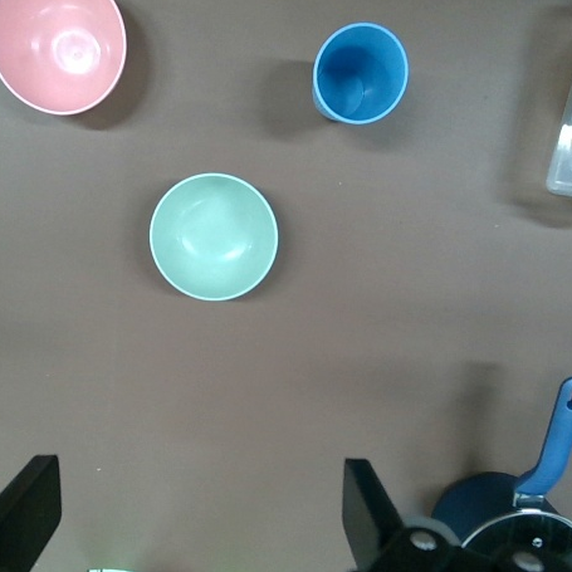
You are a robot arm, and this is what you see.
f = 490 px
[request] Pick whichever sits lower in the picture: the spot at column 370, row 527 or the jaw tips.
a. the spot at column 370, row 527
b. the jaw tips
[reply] a. the spot at column 370, row 527
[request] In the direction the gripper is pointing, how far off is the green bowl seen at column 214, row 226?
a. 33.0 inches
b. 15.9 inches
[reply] b. 15.9 inches
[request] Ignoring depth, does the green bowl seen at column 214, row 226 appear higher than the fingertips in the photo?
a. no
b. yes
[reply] b. yes
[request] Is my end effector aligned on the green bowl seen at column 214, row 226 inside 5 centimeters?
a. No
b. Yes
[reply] a. No
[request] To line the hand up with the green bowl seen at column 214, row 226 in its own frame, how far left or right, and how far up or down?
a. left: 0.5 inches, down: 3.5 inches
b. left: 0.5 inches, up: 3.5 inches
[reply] b. left: 0.5 inches, up: 3.5 inches
